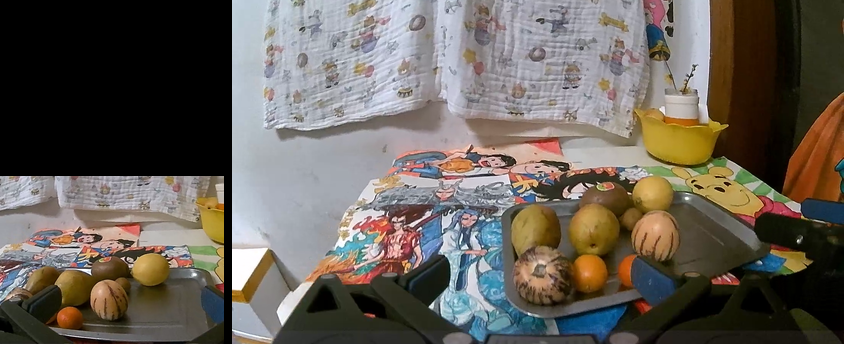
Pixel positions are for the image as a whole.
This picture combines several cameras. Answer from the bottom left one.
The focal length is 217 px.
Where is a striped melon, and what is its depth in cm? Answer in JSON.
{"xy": [109, 303], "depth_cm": 25.7}
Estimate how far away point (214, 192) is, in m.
0.617
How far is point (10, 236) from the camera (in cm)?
76.6
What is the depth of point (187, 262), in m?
0.430
